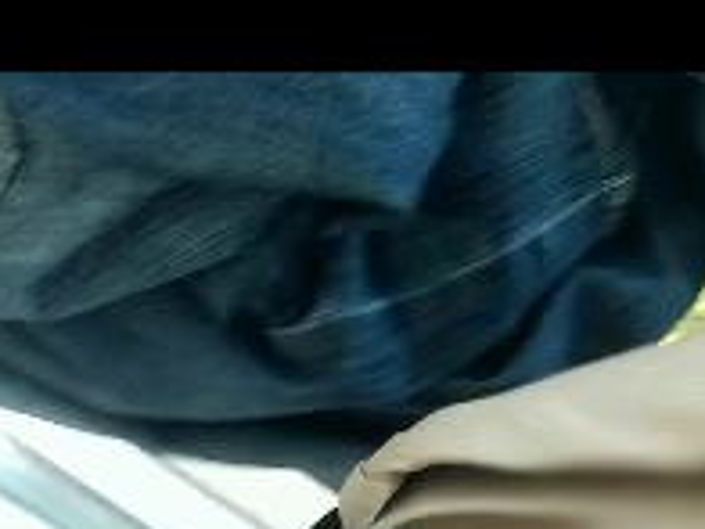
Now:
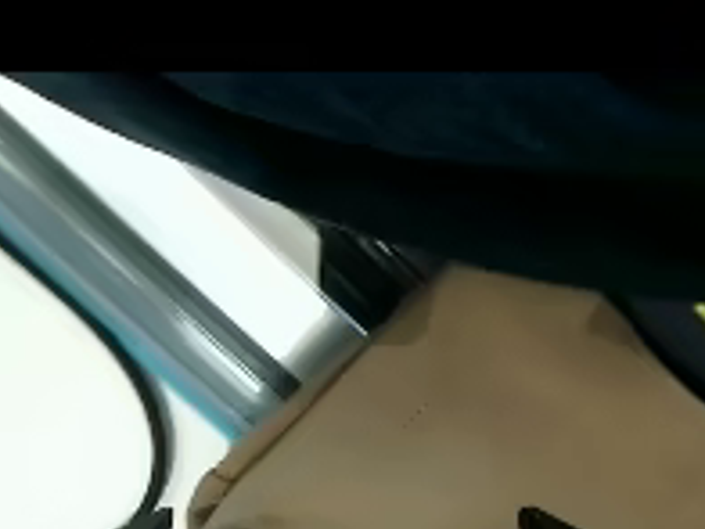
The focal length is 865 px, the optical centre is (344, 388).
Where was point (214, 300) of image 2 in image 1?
[157, 524]
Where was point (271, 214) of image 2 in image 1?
[185, 466]
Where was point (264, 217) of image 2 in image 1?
[181, 469]
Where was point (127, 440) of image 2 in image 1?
out of view
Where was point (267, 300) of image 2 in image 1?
[189, 519]
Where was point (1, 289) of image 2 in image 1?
out of view
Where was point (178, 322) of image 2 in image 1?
out of view
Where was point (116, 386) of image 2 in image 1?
out of view
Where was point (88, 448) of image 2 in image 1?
out of view
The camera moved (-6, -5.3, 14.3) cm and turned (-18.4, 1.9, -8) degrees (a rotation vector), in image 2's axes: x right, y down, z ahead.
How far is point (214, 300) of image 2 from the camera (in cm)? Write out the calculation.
Match in image 1: (157, 524)
Lens distortion: small
Without the rotation = (157, 524) rotated by (18.4, -1.9, 8) degrees = (128, 215)
Parallax in x = 128 - 214 = -86 px
Pixels from centre = 128 - 344 = -216 px
Depth = (focal length * move right - pixels from centre * move ahead) / parallax = (865 * (-6) - (-216) * 14.3) / (-86) = (-5190 - (-3088.8)) / (-86) = -2101.2 / (-86) = 24.4 cm
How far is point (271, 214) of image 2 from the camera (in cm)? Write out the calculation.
Match in image 1: (185, 466)
Lens distortion: small
Without the rotation = (185, 466) rotated by (18.4, -1.9, 8) degrees = (160, 159)
Parallax in x = 160 - 271 = -111 px
Pixels from centre = 160 - 344 = -184 px
Depth = (focal length * move right - pixels from centre * move ahead) / parallax = (865 * (-6) - (-184) * 14.3) / (-111) = (-5190 - (-2631.2)) / (-111) = -2558.8 / (-111) = 23.1 cm
